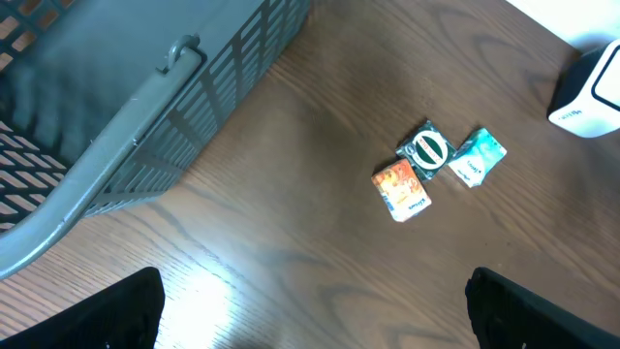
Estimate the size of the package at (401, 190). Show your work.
Real span ≈ 7.6 cm
Edge pixels: (388, 166), (415, 214)
Apparent span = sqrt((415 - 388)^2 + (214 - 166)^2) = 55 px
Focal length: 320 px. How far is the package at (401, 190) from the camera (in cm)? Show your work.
Depth = focal length * real span / apparent span = 320 * 7.6 / 55 = 44.2 cm
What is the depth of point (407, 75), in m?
0.48
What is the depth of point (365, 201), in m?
0.45
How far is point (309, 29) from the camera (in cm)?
47.0
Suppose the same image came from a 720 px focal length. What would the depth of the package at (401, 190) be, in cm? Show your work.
Depth = focal length * real span / apparent span = 720 * 7.6 / 55 = 99.5 cm
